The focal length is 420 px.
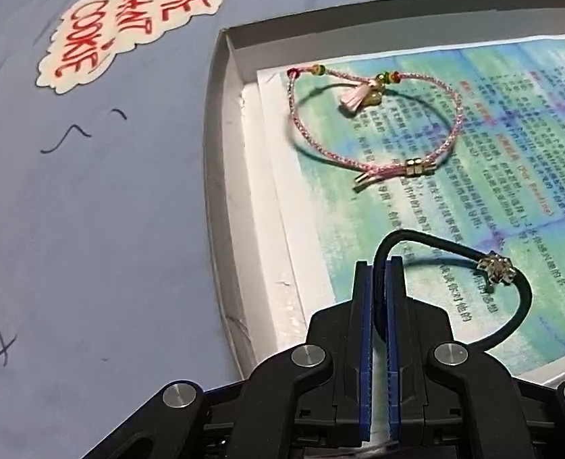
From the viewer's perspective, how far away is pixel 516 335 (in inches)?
4.70

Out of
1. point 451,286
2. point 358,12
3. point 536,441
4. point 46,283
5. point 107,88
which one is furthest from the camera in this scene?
point 107,88

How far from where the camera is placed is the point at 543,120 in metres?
0.171

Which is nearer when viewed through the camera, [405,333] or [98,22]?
[405,333]

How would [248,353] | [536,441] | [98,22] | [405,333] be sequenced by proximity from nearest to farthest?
1. [536,441]
2. [405,333]
3. [248,353]
4. [98,22]

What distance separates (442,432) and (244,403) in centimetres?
3.5

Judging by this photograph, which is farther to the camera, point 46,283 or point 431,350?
point 46,283

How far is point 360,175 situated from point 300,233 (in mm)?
36

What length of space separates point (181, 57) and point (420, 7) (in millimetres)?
146

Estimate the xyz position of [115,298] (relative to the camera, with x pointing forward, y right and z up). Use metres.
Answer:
(0.155, -0.067, -0.028)

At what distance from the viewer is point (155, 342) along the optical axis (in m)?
0.143

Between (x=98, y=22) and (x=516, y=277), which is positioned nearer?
(x=516, y=277)

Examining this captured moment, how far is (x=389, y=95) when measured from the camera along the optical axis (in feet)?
0.638

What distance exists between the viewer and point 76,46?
0.265 m

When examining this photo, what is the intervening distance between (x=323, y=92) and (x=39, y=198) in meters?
0.158

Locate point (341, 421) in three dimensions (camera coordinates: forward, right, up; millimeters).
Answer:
(66, 8, -33)

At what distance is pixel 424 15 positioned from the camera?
0.195m

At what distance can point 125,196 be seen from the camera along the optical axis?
0.181m

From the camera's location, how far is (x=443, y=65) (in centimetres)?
20.2

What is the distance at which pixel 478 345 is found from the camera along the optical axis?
12.1 cm

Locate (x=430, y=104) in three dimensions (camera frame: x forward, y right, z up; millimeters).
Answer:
(186, 71, 60)

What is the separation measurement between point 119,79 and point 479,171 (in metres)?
0.211

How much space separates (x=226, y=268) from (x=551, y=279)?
0.372ft
